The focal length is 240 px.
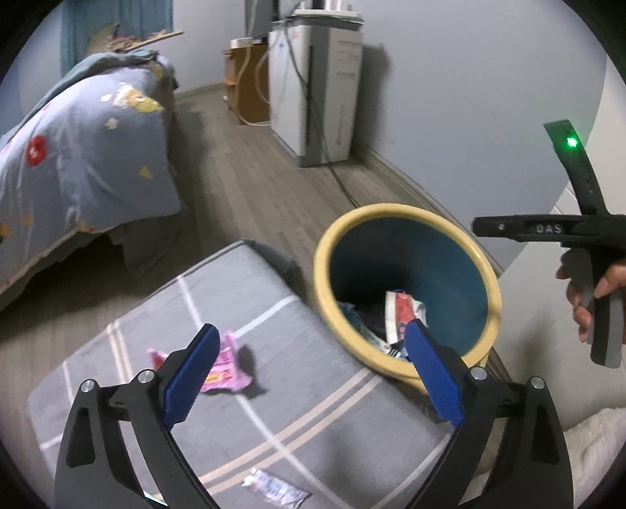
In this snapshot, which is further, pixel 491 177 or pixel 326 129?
pixel 326 129

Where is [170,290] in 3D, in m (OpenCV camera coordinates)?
(-0.188, 0.042, 0.277)

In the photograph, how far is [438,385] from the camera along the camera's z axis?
0.240 ft

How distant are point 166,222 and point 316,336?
22.26 inches

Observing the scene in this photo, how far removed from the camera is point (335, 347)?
242 millimetres

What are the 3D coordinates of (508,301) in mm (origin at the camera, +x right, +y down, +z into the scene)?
(436, 95, 402)

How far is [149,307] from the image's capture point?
258 millimetres

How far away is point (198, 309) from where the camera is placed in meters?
0.26

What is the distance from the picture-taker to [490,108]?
38.9 cm

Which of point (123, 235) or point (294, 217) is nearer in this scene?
point (123, 235)

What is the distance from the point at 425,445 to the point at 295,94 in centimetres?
96.5

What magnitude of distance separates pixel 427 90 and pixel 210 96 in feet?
7.42

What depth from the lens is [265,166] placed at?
911mm

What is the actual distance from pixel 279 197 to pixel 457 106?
63.4 centimetres

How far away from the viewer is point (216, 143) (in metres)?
1.08

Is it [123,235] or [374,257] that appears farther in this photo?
[123,235]

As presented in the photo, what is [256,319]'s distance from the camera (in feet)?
0.86

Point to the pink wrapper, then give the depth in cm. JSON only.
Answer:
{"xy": [225, 370], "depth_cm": 20.5}
